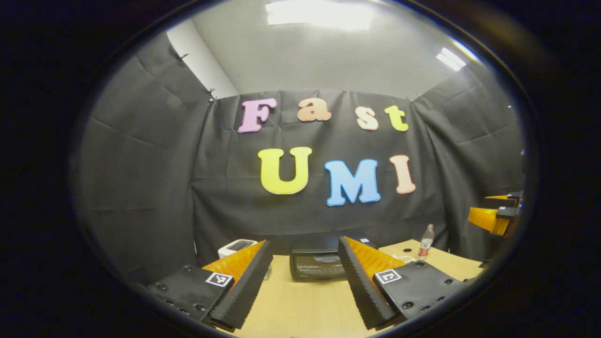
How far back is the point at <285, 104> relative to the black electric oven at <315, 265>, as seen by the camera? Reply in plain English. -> 61.3 centimetres.
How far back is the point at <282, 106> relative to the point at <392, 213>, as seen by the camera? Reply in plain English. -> 24.4 centimetres.
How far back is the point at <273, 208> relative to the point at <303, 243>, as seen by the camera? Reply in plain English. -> 29.7 centimetres.
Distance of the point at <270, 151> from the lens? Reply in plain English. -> Roughly 101.3 centimetres.
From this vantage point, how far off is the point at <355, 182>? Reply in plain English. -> 94.8 centimetres, roughly.
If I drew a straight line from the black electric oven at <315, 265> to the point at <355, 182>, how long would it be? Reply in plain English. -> roughly 64.5 centimetres
